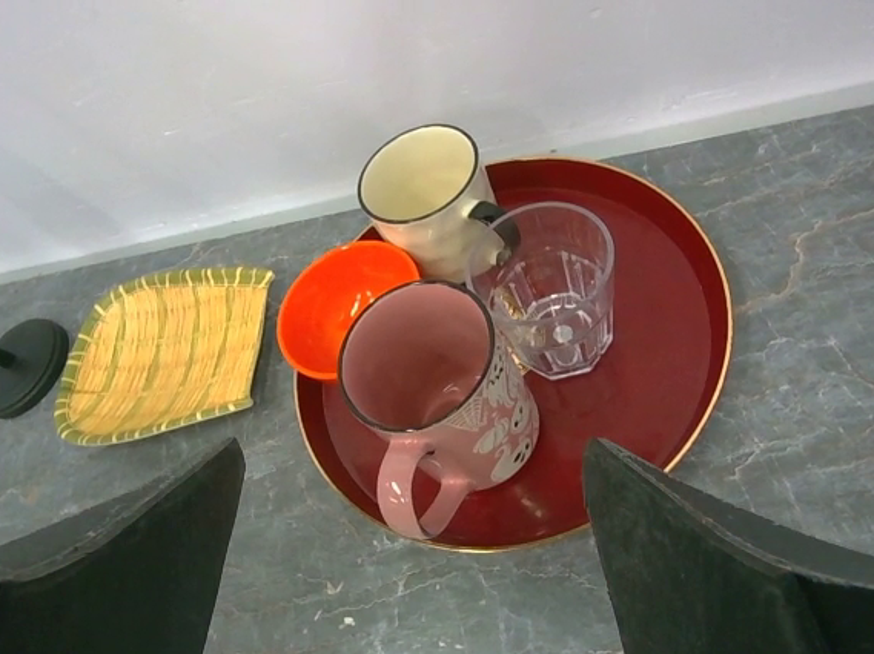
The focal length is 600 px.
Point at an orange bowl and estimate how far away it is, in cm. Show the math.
Pixel: (323, 315)
Opposite edges: (287, 363), (387, 243)
Size in pixels = sqrt((387 - 287)^2 + (363 - 243)^2) = 156 px
Physical size ≈ 11.1 cm
Depth = focal length * physical size / size in pixels = 600 * 11.1 / 156 = 42.7 cm
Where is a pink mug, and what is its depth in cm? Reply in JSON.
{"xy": [438, 392], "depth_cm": 39.4}
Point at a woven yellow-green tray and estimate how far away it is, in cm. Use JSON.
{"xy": [169, 353], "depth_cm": 54.6}
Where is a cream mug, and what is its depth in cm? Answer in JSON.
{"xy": [420, 192], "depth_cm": 44.2}
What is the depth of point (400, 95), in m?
0.482
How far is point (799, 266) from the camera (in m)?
0.378
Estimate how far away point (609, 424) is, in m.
0.374
